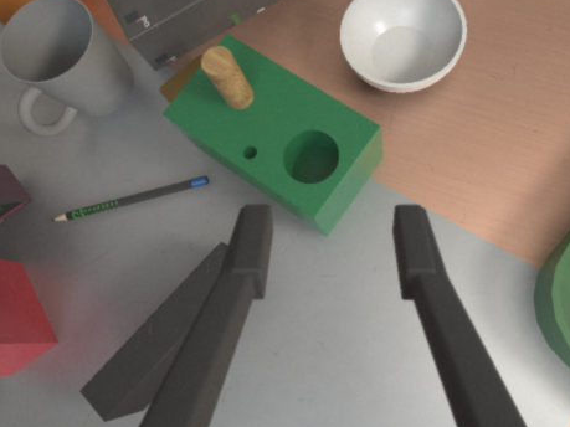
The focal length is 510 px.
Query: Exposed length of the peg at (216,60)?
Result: 4.8 cm.
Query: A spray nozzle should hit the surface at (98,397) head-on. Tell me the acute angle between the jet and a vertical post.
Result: 0°.
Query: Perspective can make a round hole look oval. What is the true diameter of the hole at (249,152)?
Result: 1.0 cm.
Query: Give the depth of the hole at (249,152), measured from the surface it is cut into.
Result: 1.2 cm.
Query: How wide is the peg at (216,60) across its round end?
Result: 1.9 cm.
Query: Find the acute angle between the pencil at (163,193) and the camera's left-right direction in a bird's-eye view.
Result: 12°.
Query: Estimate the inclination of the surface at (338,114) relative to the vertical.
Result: 90°.
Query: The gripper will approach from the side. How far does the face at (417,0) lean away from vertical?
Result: 28°.
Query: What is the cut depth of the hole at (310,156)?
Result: 3.1 cm.
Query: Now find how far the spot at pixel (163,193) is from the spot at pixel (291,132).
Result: 12.9 cm.
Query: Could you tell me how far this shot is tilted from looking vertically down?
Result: 18°.
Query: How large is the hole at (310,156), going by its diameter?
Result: 3.7 cm.
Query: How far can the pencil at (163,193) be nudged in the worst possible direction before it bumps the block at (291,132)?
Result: 1.4 cm.
